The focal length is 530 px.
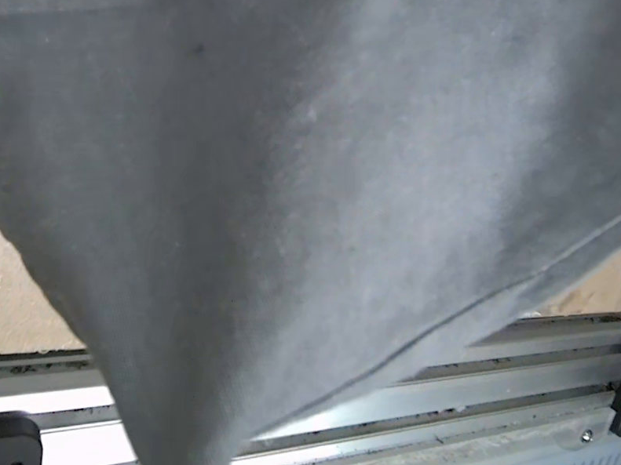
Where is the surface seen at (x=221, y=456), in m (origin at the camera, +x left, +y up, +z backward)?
(0.017, -0.037, -0.095)

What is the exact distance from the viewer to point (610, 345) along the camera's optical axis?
0.422m

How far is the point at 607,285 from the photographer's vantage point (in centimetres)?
38.8

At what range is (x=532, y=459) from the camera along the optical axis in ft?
1.362

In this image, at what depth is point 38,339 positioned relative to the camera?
0.183 m

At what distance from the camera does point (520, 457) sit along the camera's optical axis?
15.97 inches

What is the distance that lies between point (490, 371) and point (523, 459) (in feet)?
0.297

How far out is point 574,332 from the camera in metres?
0.391

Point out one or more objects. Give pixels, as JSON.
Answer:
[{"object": "cloth", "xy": [275, 66]}]

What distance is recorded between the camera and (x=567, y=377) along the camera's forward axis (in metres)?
0.408

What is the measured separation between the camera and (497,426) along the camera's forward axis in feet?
1.256

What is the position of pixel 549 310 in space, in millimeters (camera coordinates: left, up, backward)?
(-136, -42, -363)
